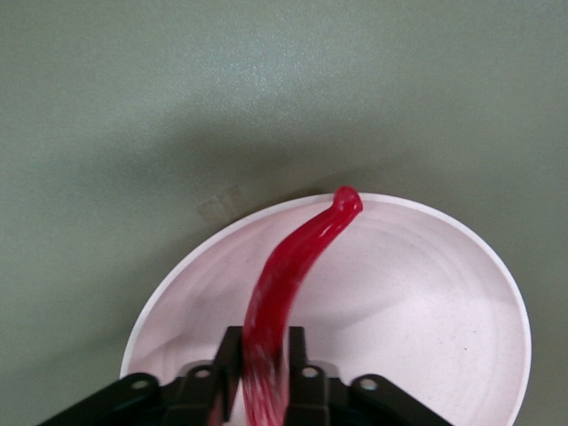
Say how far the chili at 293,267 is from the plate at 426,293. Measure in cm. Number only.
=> 8.1
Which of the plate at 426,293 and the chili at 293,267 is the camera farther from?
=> plate
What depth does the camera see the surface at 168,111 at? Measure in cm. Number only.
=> 14.7
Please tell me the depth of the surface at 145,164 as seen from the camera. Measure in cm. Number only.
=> 15.2
